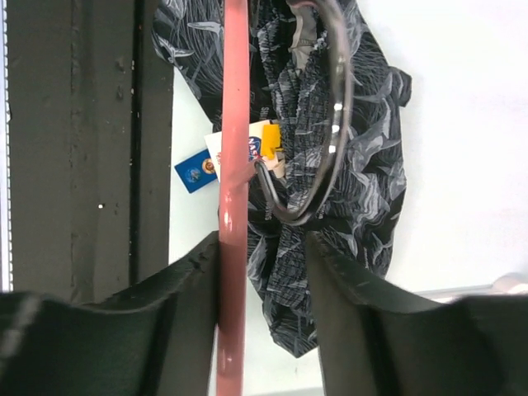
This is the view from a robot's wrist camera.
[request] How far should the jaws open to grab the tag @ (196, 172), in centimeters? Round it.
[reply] Best guess: 4 cm.
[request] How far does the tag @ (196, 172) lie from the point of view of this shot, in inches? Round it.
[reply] It's roughly 14 in from the lens.
